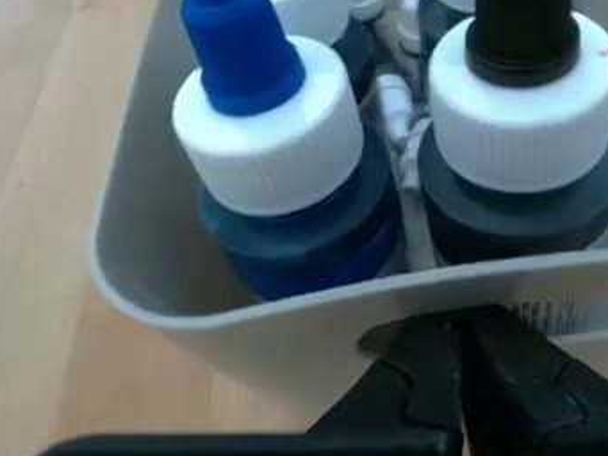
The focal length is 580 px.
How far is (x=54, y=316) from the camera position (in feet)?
0.672

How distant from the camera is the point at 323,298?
8.7 centimetres

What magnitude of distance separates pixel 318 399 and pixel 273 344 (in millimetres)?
32

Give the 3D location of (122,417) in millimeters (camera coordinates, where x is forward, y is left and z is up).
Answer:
(176, 50, -54)

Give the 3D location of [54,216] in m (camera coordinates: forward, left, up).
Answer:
(0.232, 0.091, 0.005)

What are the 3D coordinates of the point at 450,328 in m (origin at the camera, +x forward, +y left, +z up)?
(0.083, -0.022, -0.015)

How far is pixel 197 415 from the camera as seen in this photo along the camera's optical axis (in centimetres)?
17.0

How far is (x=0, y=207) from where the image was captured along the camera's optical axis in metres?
0.244

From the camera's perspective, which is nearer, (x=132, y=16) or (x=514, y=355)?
(x=514, y=355)

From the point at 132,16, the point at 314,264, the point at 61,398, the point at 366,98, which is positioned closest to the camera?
the point at 314,264

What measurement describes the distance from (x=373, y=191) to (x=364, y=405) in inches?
2.08

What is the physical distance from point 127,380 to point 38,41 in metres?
0.205

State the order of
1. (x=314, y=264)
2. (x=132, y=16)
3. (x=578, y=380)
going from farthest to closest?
(x=132, y=16), (x=314, y=264), (x=578, y=380)

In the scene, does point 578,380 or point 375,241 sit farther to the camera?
point 375,241

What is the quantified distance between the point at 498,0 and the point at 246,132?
4.5 centimetres

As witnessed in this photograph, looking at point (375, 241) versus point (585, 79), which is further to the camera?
point (375, 241)

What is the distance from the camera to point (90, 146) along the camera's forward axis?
0.824 ft

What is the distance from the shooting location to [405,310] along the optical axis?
0.090m

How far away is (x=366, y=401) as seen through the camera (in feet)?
0.211

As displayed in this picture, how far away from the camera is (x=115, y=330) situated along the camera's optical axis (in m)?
0.195

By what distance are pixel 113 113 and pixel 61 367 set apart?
11.5 cm

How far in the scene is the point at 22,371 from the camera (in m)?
0.196

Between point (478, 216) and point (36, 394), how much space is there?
15.2 centimetres
